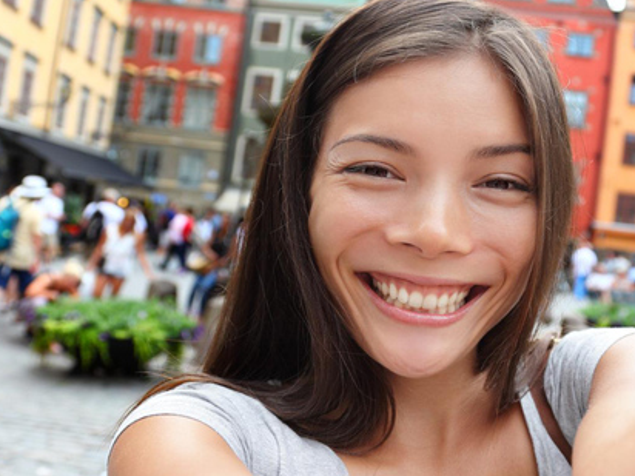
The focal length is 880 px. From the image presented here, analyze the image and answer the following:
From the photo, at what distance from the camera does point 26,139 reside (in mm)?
23912

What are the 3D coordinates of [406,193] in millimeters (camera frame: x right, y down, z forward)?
(123, -62, 1212)

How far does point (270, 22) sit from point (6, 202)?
2790 centimetres

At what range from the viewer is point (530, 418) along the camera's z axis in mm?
1363

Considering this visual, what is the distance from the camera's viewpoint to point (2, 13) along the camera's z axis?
21971 millimetres

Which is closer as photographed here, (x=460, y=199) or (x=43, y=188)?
(x=460, y=199)

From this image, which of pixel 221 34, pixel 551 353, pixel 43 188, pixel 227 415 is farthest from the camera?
pixel 221 34

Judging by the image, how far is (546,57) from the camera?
1.33 metres

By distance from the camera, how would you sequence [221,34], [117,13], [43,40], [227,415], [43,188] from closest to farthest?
[227,415], [43,188], [43,40], [117,13], [221,34]

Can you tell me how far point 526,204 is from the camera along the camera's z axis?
1.25 m

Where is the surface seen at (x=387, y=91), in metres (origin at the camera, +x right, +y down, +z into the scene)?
(0.10, -0.20, 1.22)

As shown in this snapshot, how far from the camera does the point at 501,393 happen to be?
1386mm

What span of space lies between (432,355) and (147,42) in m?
38.8

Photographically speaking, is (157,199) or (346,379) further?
(157,199)

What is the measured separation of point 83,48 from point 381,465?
28896 millimetres

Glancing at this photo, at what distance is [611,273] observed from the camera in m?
22.8

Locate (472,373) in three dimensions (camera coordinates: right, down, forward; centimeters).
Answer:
(25, 22, 141)

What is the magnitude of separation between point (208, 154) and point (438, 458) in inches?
1460

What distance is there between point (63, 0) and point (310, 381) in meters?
26.3

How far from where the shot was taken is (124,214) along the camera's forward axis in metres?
11.9

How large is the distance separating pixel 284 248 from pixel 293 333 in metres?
0.16

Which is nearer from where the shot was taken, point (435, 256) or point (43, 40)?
point (435, 256)

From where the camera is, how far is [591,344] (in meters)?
1.30
